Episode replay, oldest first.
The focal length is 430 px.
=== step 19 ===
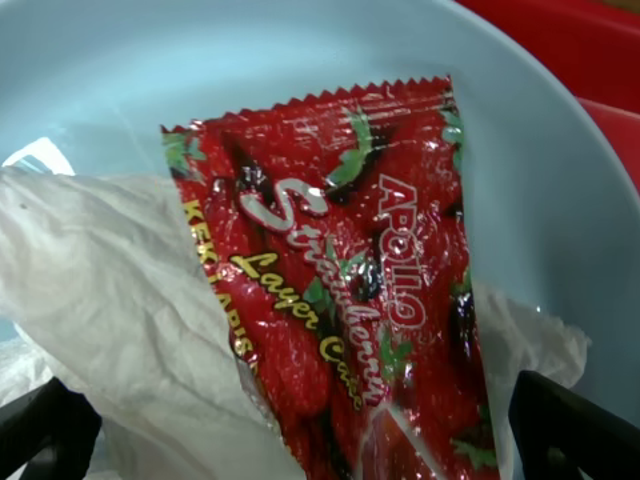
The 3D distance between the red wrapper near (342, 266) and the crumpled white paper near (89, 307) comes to 5.5 centimetres.
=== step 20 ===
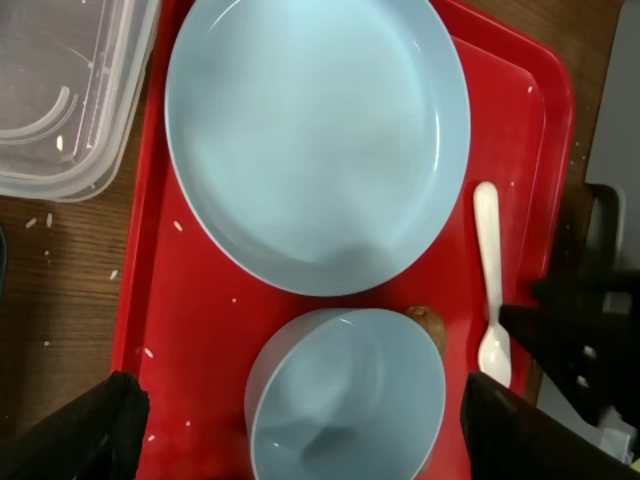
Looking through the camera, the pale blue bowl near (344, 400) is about 27.6 centimetres away.
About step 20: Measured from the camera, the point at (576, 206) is 37.3 centimetres away.
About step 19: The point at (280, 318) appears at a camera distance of 9.5 centimetres.
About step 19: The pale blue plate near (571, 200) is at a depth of 11.0 centimetres.
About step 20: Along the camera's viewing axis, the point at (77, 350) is 20.6 centimetres out.
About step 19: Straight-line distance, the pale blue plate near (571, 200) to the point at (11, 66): 13.3 centimetres.
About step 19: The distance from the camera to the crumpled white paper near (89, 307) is 9.0 centimetres.
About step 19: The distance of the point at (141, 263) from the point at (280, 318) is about 3.3 centimetres.
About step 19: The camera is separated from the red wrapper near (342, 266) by 9.8 centimetres.
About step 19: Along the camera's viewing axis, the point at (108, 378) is 8.8 centimetres out.
